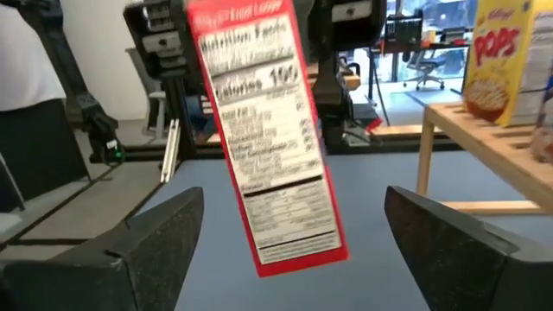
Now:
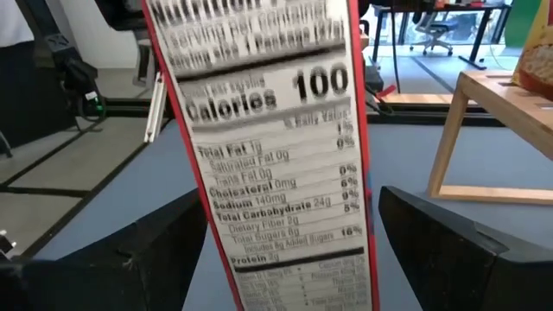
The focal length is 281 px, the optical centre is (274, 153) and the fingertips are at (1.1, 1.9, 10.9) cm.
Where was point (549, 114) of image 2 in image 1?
[486, 132]
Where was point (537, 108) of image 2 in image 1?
[477, 128]
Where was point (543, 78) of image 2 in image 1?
[480, 105]
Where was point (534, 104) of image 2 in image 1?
[476, 125]
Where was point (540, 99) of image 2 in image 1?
[482, 121]
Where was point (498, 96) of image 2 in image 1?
[450, 121]
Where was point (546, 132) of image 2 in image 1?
[481, 145]
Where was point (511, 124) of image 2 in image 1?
[464, 145]
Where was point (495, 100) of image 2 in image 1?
[449, 125]
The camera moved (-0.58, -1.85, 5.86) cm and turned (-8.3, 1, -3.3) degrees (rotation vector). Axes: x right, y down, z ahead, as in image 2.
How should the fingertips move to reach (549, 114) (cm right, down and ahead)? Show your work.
Same point in image 1: (486, 132)
Lens distortion: small
Without the rotation = (486, 132) rotated by (8.3, -1, 3.3) degrees = (484, 103)
Shift in x = 484 - 549 = -65 px
Pixels from centre = 484 - 274 = 210 px
Depth = (focal length · move right - pixels from centre · move ahead) / shift = (281 · (-0.58) - 210 · 5.86) / (-65) = (-162.98 - 1230.6) / (-65) = -1393.58 / (-65) = 21.4 cm
Right of the camera ≈ 21.2 cm
Down from the camera ≈ -3.0 cm
Offset = (right, down, depth) - fingertips = (21.2, -3.0, 21.4) - (1.1, 1.9, 10.9) = (20.1, -4.9, 10.5) cm
Between the fingers? no
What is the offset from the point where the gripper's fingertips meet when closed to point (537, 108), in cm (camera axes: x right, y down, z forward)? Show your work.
Same point in image 1: (477, 128)
Lens distortion: small
Without the rotation = (477, 128) rotated by (8.3, -1, 3.3) degrees = (476, 99)
Shift in x = 476 - 537 = -61 px
Pixels from centre = 476 - 274 = 202 px
Depth = (focal length · move right - pixels from centre · move ahead) / shift = (281 · (-0.58) - 202 · 5.86) / (-61) = (-162.98 - 1183.72) / (-61) = -1346.7 / (-61) = 22.1 cm
Right of the camera ≈ 20.9 cm
Down from the camera ≈ -3.6 cm
Offset = (right, down, depth) - fingertips = (20.9, -3.6, 22.1) - (1.1, 1.9, 10.9) = (19.8, -5.5, 11.2) cm
Between the fingers? no
